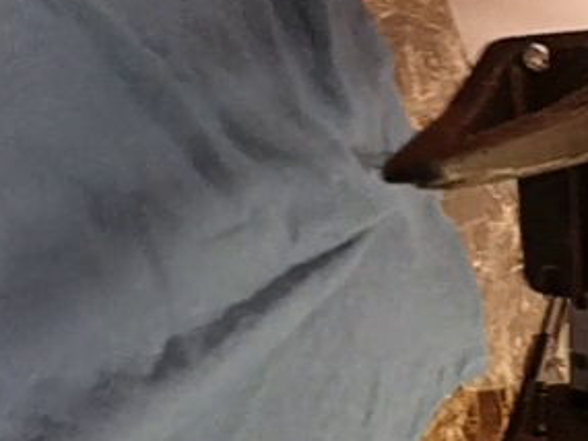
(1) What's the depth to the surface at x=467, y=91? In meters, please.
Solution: I'd estimate 0.154 m.
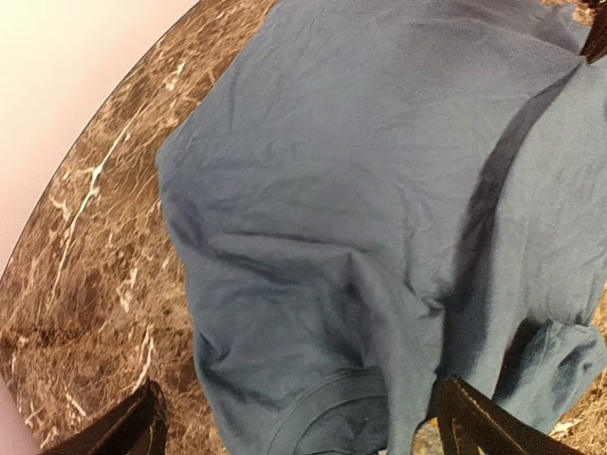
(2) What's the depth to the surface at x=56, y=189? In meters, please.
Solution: I'd estimate 0.355 m.
